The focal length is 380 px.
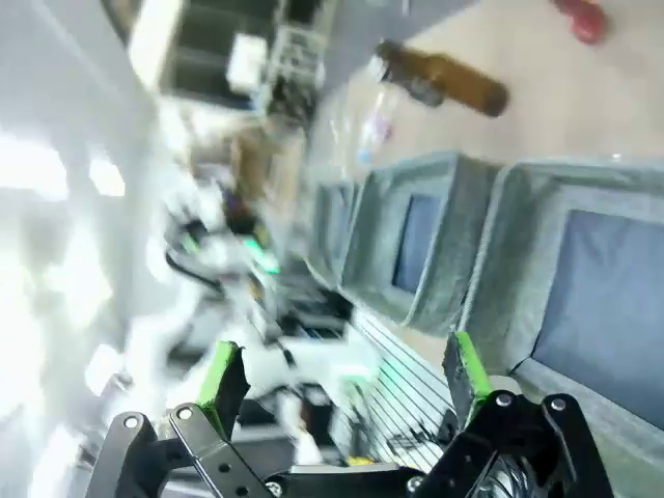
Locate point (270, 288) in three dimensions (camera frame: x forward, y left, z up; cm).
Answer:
(228.3, 38.2, -19.4)

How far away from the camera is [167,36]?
15.321ft

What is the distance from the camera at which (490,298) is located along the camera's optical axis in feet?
1.213

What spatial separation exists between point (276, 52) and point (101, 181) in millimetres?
2934

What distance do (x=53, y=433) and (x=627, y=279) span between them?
3465mm

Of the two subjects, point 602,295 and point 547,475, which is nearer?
point 547,475

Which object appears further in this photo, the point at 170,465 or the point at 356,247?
the point at 356,247

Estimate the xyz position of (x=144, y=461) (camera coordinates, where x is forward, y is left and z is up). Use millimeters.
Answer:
(86, 52, -57)

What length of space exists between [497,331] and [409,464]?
53.6cm

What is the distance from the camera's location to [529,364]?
0.353 m

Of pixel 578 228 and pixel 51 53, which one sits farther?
pixel 51 53

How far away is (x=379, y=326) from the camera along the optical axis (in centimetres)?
100.6

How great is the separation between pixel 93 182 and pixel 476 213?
388.6cm

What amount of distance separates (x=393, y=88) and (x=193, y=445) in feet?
2.787

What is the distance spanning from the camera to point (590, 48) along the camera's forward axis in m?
0.307

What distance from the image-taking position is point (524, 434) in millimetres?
89

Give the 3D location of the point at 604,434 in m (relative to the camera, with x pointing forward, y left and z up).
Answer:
(0.241, -0.234, -0.153)

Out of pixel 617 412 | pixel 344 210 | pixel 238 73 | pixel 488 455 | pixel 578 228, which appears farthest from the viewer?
pixel 238 73

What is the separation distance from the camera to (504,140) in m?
0.449

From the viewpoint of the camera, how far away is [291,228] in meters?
2.198

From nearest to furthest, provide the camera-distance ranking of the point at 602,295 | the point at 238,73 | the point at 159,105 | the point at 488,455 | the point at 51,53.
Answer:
the point at 488,455 → the point at 602,295 → the point at 51,53 → the point at 238,73 → the point at 159,105

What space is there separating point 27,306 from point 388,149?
2693mm

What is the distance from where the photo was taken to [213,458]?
0.080 metres
